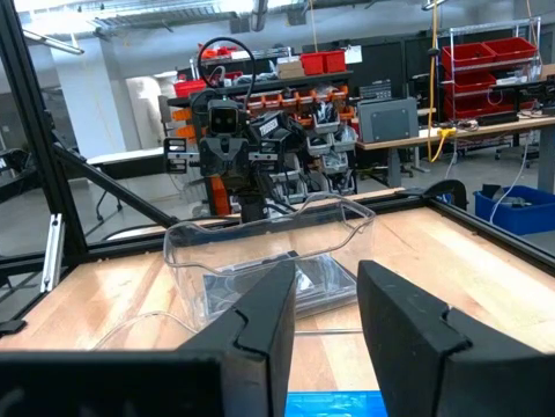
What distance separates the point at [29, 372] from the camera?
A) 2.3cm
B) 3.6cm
B)
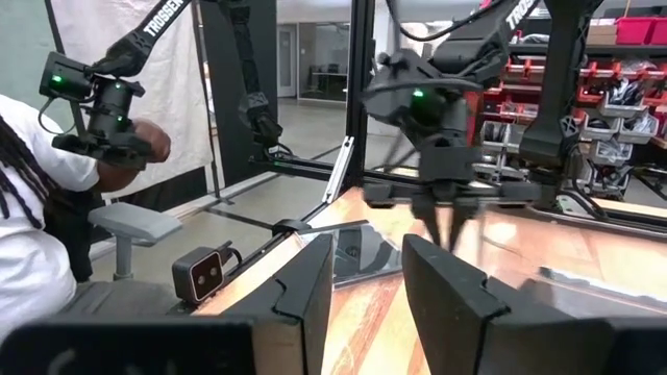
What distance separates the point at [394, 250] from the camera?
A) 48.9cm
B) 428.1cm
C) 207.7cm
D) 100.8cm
A)
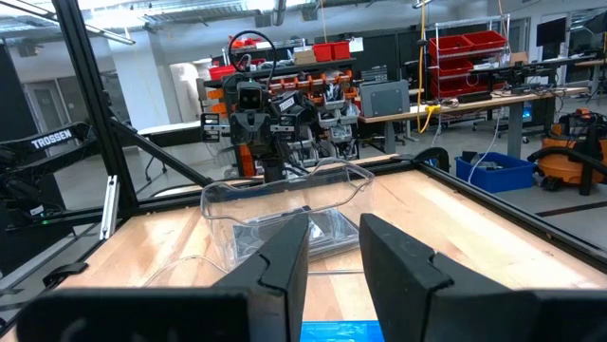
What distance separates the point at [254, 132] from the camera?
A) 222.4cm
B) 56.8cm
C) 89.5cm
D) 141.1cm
B)
